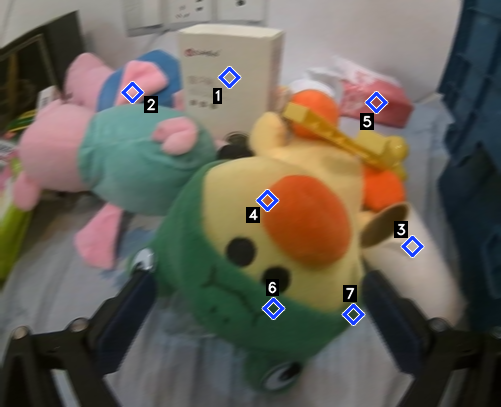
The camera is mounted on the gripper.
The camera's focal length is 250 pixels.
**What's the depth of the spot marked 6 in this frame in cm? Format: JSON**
{"estimate_cm": 10.1}

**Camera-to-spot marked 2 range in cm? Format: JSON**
{"estimate_cm": 18.5}

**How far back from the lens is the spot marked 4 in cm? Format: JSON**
{"estimate_cm": 11.3}

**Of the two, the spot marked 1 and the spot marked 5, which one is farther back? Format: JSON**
{"estimate": "spot marked 5"}

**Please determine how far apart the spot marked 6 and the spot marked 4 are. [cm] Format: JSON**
{"estimate_cm": 4.8}

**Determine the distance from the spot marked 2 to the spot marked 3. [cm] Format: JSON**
{"estimate_cm": 24.1}

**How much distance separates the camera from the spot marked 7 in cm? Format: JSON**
{"estimate_cm": 11.6}

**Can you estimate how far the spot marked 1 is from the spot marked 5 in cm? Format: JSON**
{"estimate_cm": 23.6}

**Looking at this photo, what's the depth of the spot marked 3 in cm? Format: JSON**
{"estimate_cm": 11.9}

